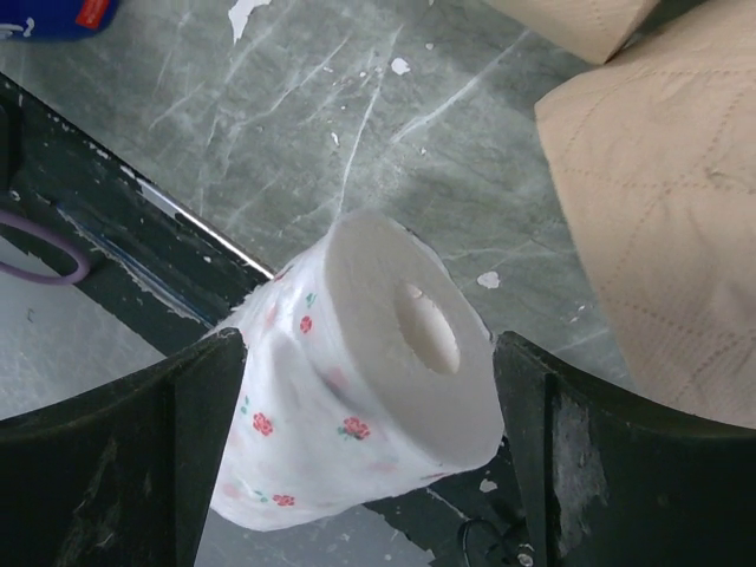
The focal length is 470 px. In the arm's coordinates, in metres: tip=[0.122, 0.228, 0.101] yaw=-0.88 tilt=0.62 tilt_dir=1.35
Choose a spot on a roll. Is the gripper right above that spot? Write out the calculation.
Roll: pixel (367, 403)
Spot straight below the gripper: (456, 247)
Gap right in the picture ≈ 0.001 m
Gap up in the picture ≈ -0.022 m
Picture right, in the arm's axes = (cos(yaw), sin(yaw)) = (cos(-0.88), sin(-0.88)) = (0.637, -0.771)
Picture up, in the arm's axes = (-sin(yaw), cos(yaw)) = (0.771, 0.637)
Move = gap right · picture right + gap up · picture up = 0.001 · (0.637, -0.771) + (-0.022) · (0.771, 0.637) = (-0.016, -0.015) m
Goal = tip + move = (0.122, 0.228) + (-0.016, -0.015) = (0.106, 0.213) m
Length of the move = √((-0.016)² + (-0.015)²) = 0.022 m
Lined up (within 0.02 m)? 0.022 ≥ 0.02, so no
